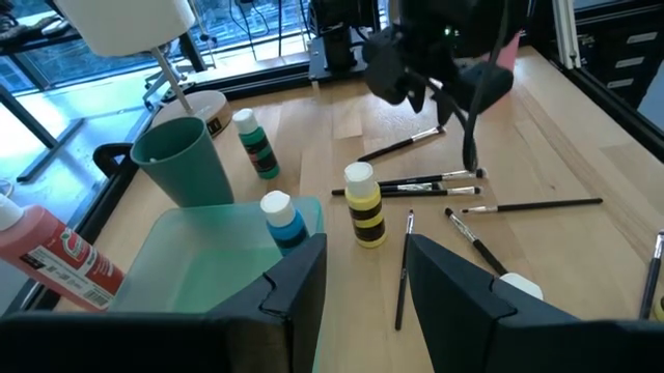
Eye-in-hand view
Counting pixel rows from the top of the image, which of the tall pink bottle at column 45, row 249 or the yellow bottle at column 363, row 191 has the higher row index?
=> the tall pink bottle
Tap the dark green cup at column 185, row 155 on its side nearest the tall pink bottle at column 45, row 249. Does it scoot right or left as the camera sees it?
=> right
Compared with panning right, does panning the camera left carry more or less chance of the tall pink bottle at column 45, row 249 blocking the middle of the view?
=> more
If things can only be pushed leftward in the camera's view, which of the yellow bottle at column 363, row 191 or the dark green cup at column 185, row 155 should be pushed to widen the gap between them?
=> the dark green cup
